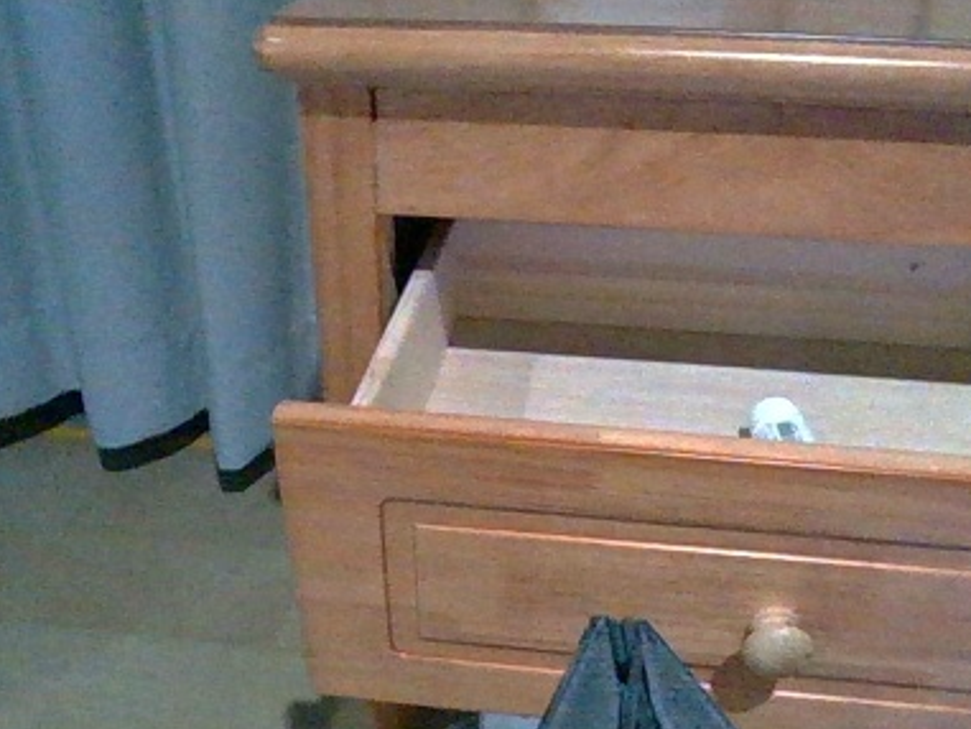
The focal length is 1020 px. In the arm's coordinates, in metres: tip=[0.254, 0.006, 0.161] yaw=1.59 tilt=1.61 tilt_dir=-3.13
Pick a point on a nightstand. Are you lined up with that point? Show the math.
Nightstand: at (793, 172)
Where the gripper would land if lowered vertically: below the picture
Offset right in the picture: about 0.120 m
Offset up in the picture: about 0.386 m
Picture right, in the arm's axes = (cos(yaw), sin(yaw)) = (cos(1.59), sin(1.59)) = (-0.019, 1.000)
Picture up, in the arm's axes = (-sin(yaw), cos(yaw)) = (-1.000, -0.019)
Move = offset right * picture right + offset up * picture up = 0.120 * (-0.019, 1.000) + 0.386 * (-1.000, -0.019) = (-0.388, 0.113) m
Target = tip + move = (0.254, 0.006) + (-0.388, 0.113) = (-0.134, 0.119) m
Distance to move = sqrt((-0.388)^2 + 0.113^2) = 0.404 m
Lined up (within 0.02 m)? 0.404 >= 0.02, so no
